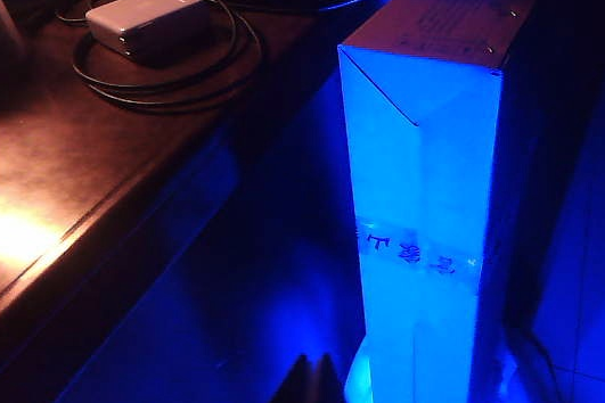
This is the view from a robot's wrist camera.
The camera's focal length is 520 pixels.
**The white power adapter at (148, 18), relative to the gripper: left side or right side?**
left

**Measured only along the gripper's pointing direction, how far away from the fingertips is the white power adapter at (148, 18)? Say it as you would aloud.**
thirty-six centimetres

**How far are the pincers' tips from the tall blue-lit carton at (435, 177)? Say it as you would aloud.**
thirty centimetres

